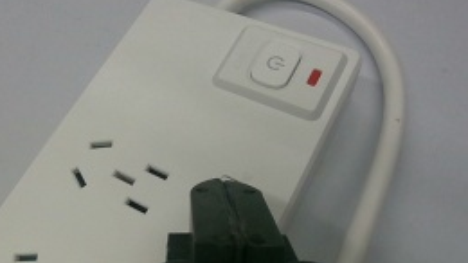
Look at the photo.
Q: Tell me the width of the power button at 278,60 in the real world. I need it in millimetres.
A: 13
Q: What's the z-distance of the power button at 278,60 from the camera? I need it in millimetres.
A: 133
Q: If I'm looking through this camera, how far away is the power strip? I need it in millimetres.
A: 134
